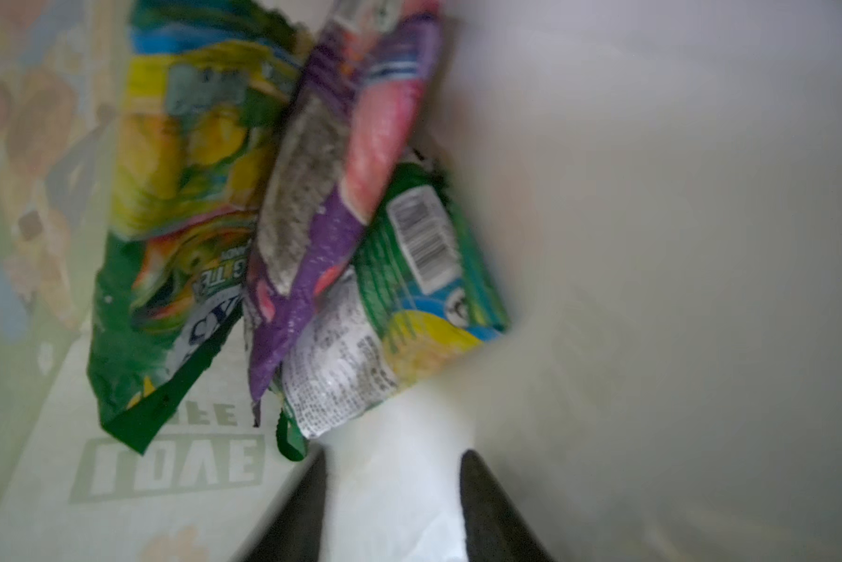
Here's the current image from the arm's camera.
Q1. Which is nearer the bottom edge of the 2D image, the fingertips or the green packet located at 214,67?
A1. The fingertips

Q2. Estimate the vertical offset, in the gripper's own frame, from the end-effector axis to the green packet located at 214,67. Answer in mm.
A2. Up 99 mm

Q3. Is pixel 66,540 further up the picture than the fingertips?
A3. No

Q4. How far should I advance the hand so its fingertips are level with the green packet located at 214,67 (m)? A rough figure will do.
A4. 0.05 m

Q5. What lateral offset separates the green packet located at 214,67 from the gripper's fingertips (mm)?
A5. Left 52 mm

